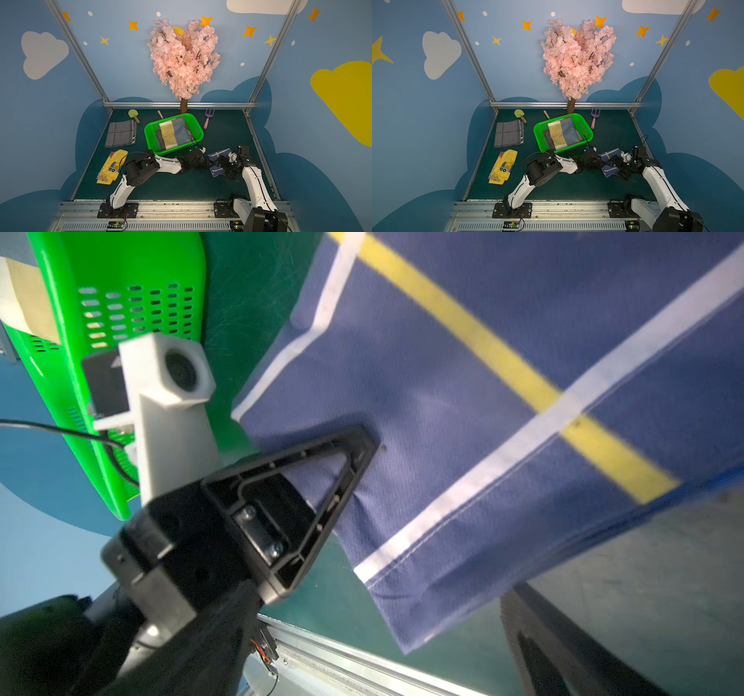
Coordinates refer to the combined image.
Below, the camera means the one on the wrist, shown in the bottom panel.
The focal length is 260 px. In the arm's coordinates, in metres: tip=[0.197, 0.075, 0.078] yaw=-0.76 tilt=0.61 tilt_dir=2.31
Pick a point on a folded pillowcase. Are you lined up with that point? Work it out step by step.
Folded pillowcase: at (483, 384)
Spot straight below the gripper: (446, 503)
Error right in the image ≈ 0.011 m
Error up in the image ≈ 0.066 m
Image right, in the arm's axes = (cos(yaw), sin(yaw)) = (cos(-0.76), sin(-0.76)) = (0.725, -0.689)
Image up, in the arm's axes = (-sin(yaw), cos(yaw)) = (0.689, 0.725)
Move = error right × image right + error up × image up = 0.011 × (0.725, -0.689) + 0.066 × (0.689, 0.725) = (0.053, 0.040) m
New position = tip + move = (0.197, 0.075) + (0.053, 0.040) = (0.250, 0.115) m
Distance to move = √(0.053² + 0.040²) = 0.066 m
Lined up (within 0.02 m)? 0.066 ≥ 0.02, so no
